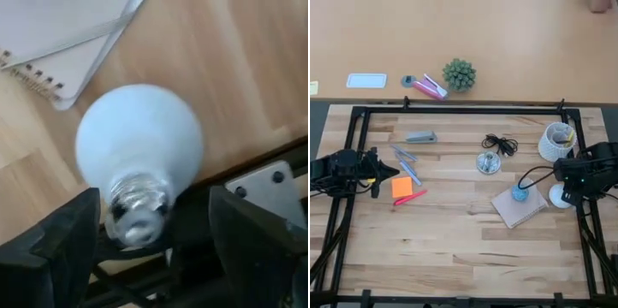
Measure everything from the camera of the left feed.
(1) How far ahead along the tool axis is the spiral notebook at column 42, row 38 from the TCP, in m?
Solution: about 0.11 m
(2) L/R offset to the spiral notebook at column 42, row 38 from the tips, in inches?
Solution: left 3 in
